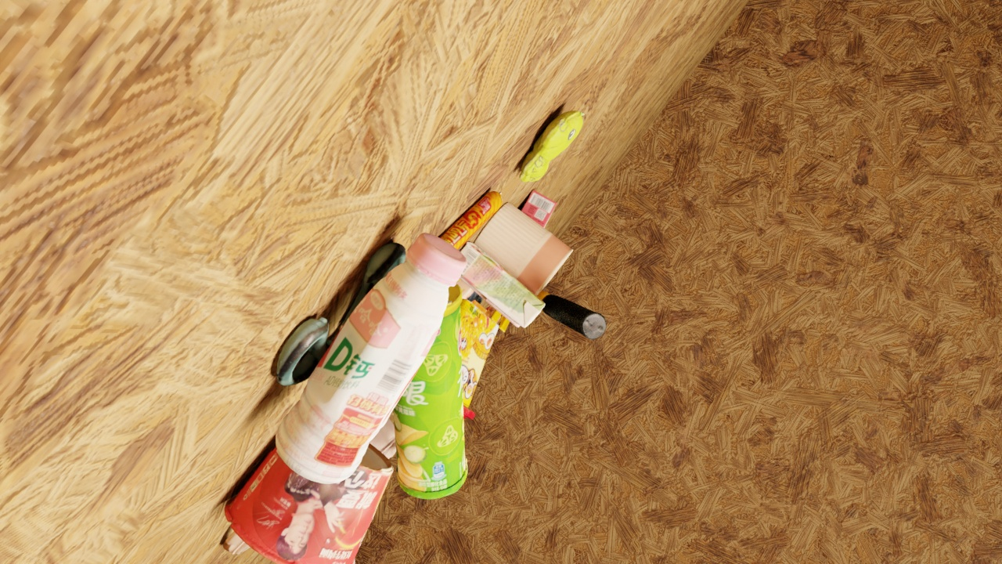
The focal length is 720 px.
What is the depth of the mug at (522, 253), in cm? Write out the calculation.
Opposite edges: (489, 220), (555, 274)
True size across the line of sight ~ 11.2 cm
Apparent size = sqrt((555 - 489)**2 + (274 - 220)**2) = 85 px
Depth = focal length * true size / apparent size = 720 * 11.2 / 85 = 94.9 cm
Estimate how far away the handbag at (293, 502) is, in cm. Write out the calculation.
Opposite edges: (226, 505), (378, 505)
True size across the line of sight ~ 18.3 cm
Apparent size = 378 - 226 = 152 px
Depth = focal length * true size / apparent size = 720 * 18.3 / 152 = 86.7 cm
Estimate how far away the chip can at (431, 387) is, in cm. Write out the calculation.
Opposite edges: (450, 289), (454, 493)
True size across the line of sight ~ 19.1 cm
Apparent size = sqrt((454 - 450)**2 + (493 - 289)**2) = 204 px
Depth = focal length * true size / apparent size = 720 * 19.1 / 204 = 67.4 cm
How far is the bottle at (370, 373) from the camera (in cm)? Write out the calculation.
Opposite edges: (444, 241), (300, 476)
True size across the line of sight ~ 20.3 cm
Apparent size = sqrt((444 - 300)**2 + (476 - 241)**2) = 276 px
Depth = focal length * true size / apparent size = 720 * 20.3 / 276 = 53.0 cm
